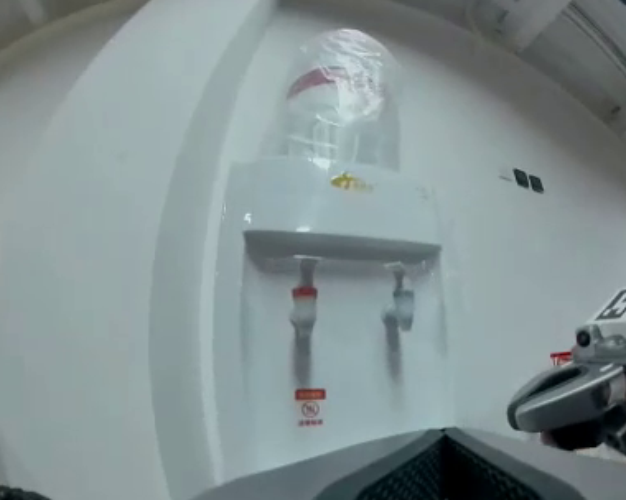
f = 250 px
does the camera sit more than 18 in from point (439, 112)
(yes/no) Yes.
Which one is more distant from the lens: point (259, 94) or point (473, 86)? In terms of distance to the camera, between point (259, 94) and point (473, 86) the larger belongs to point (473, 86).
Q: distance between point (501, 180) and point (439, 112)? Roughly is fine. The distance separating point (501, 180) and point (439, 112) is roughly 18 in.
Which lies at the greater depth: point (501, 180) or point (491, 278)? When point (501, 180) and point (491, 278) are compared by camera distance, the farther is point (501, 180).
distance camera point (266, 94)
Roughly is fine. Seen from the camera, point (266, 94) lies at a depth of 40 in.
Report the depth value at point (191, 216). Roughly is fine. The estimated depth of point (191, 216) from the camera is 28 in.
